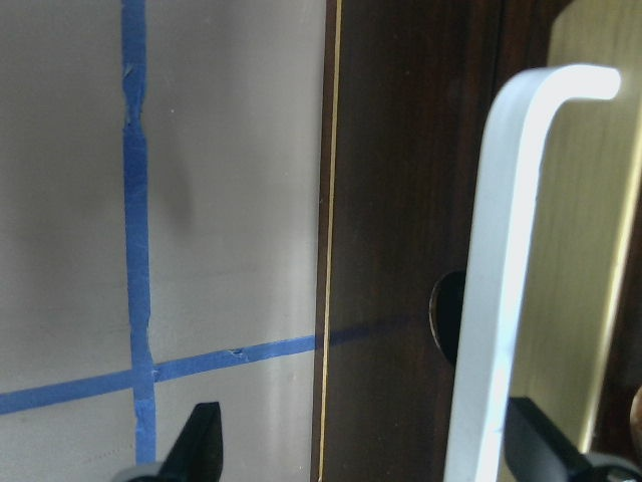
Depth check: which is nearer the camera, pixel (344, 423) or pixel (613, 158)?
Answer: pixel (613, 158)
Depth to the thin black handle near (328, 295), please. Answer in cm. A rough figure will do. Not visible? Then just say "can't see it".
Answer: can't see it
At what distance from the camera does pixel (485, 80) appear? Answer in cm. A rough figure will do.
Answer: 16
